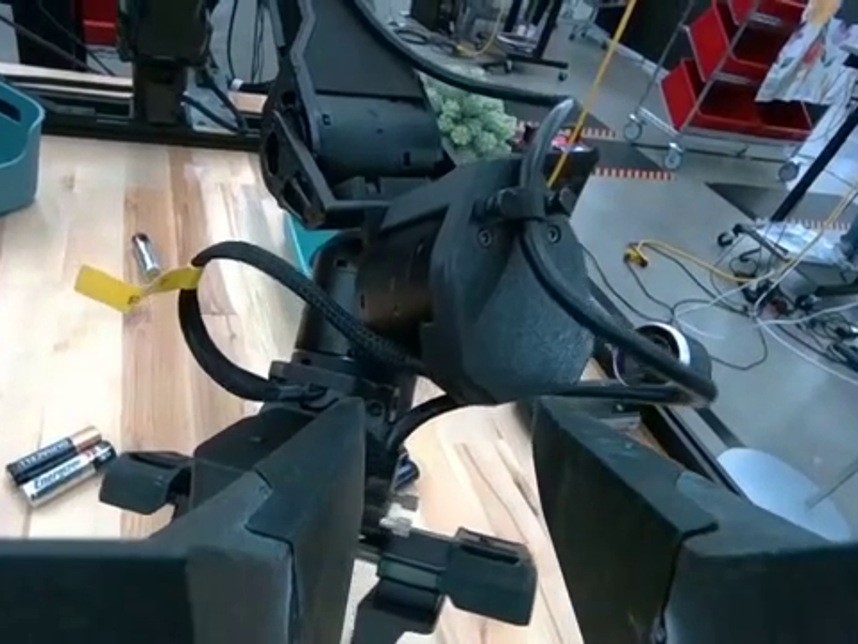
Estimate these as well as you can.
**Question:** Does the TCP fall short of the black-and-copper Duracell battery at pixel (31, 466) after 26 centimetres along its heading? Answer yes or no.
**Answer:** no

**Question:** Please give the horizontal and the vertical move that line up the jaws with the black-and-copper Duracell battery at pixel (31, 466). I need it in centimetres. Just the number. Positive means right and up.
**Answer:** (-20.9, -12.9)

